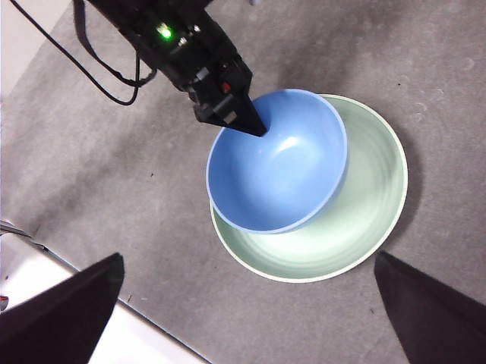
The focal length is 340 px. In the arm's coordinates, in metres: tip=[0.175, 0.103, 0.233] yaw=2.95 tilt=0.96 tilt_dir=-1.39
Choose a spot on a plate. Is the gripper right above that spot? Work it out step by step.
Plate: pixel (364, 220)
Where the gripper would land: (361, 324)
Offset right in the image ≈ 0.018 m
Offset up in the image ≈ 0.088 m
Image right, in the arm's axes = (cos(yaw), sin(yaw)) = (cos(2.95), sin(2.95)) = (-0.982, 0.190)
Image up, in the arm's axes = (-sin(yaw), cos(yaw)) = (-0.190, -0.982)
Move = offset right × image right + offset up × image up = 0.018 × (-0.982, 0.190) + 0.088 × (-0.190, -0.982) = (-0.034, -0.083) m
Target = tip + move = (0.175, 0.103) + (-0.034, -0.083) = (0.141, 0.020) m
Length of the move = √((-0.034)² + (-0.083)²) = 0.090 m
Lined up (within 0.02 m)? 0.090 ≥ 0.02, so no
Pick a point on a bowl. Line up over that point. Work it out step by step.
Bowl: pixel (276, 164)
Where the gripper would land: (361, 324)
Offset right in the image ≈ -0.057 m
Offset up in the image ≈ 0.154 m
Image right, in the arm's axes = (cos(yaw), sin(yaw)) = (cos(2.95), sin(2.95)) = (-0.982, 0.190)
Image up, in the arm's axes = (-sin(yaw), cos(yaw)) = (-0.190, -0.982)
Move = offset right × image right + offset up × image up = -0.057 × (-0.982, 0.190) + 0.154 × (-0.190, -0.982) = (0.027, -0.162) m
Target = tip + move = (0.175, 0.103) + (0.027, -0.162) = (0.202, -0.059) m
Length of the move = √(0.027² + (-0.162)²) = 0.164 m
Already lined up (within 0.02 m)? 0.164 ≥ 0.02, so no
